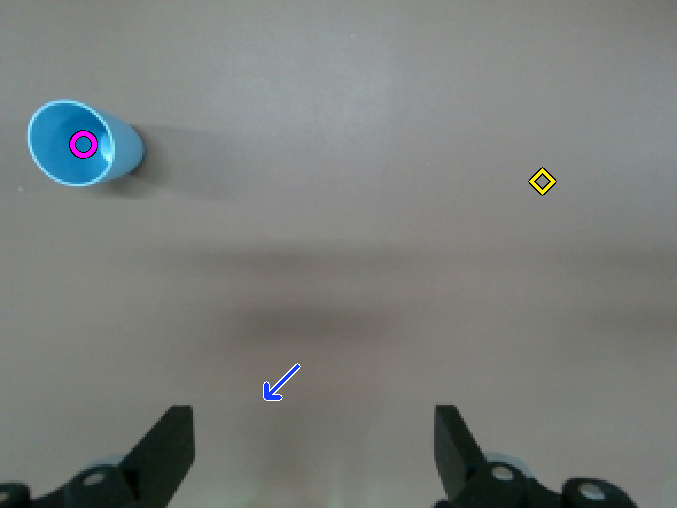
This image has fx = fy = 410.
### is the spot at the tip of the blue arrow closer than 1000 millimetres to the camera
Yes

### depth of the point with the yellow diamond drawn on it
Approximately 530 millimetres.

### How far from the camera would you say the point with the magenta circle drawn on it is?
Close to 453 millimetres.

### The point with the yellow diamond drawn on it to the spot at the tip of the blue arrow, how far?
I'd say 474 millimetres.

